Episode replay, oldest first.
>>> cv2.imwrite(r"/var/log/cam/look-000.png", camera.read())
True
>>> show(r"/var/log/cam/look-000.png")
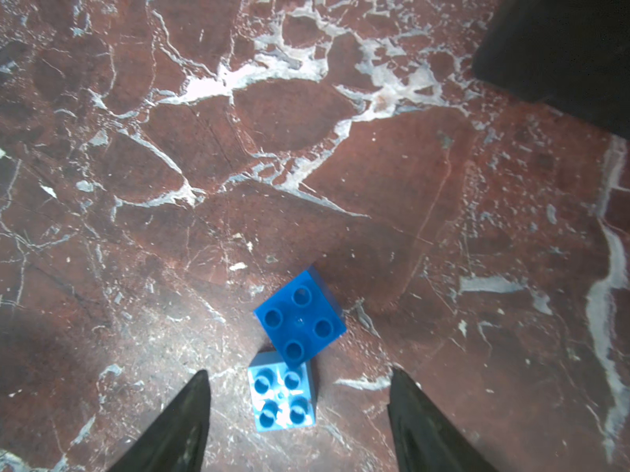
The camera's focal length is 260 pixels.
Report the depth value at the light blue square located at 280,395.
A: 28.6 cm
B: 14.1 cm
B
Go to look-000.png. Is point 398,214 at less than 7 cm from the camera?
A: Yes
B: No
B
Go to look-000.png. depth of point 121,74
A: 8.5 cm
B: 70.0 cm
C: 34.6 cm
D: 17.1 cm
D
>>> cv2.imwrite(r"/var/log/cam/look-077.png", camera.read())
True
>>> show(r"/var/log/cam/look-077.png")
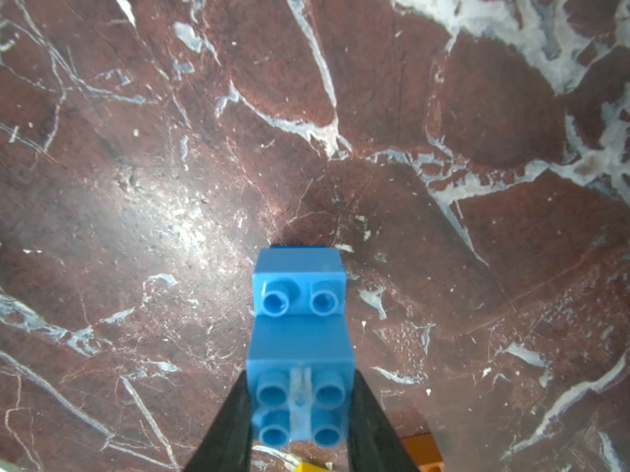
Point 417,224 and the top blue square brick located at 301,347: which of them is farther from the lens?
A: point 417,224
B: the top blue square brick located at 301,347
A
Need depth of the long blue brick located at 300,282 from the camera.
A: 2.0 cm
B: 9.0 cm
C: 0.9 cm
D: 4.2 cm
B
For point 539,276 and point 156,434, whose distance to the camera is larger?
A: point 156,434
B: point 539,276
A
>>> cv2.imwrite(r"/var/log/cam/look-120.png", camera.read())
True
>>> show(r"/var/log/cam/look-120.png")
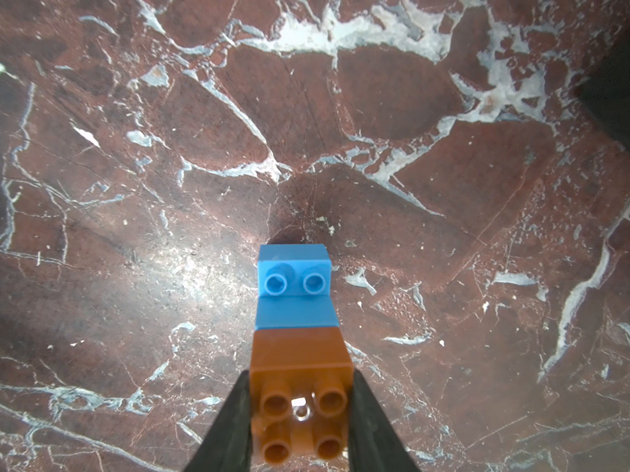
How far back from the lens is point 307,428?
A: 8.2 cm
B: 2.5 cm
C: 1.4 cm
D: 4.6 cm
A
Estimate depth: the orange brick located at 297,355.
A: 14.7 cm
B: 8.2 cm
B
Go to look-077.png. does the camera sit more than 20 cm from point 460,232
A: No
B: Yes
A
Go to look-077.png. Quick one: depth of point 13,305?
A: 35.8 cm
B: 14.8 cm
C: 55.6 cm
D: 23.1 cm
B
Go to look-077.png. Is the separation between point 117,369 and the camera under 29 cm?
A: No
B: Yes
B
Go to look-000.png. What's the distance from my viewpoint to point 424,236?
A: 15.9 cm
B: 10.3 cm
A
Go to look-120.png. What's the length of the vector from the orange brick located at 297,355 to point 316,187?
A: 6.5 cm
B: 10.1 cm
B
